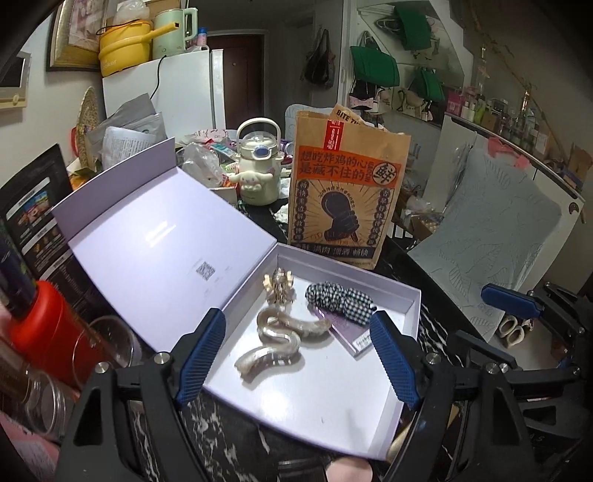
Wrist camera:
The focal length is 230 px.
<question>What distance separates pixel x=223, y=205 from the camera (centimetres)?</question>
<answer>about 32.9 centimetres</answer>
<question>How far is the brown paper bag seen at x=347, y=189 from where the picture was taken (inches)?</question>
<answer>about 11.6 inches</answer>
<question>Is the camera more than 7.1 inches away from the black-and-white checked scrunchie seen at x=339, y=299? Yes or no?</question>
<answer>yes</answer>
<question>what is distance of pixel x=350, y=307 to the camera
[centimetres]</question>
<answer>about 27.9 centimetres</answer>
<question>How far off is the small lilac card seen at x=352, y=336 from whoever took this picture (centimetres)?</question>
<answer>about 26.8 centimetres</answer>
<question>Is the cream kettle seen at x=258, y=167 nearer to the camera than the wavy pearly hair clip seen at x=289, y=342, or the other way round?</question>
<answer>the wavy pearly hair clip</answer>
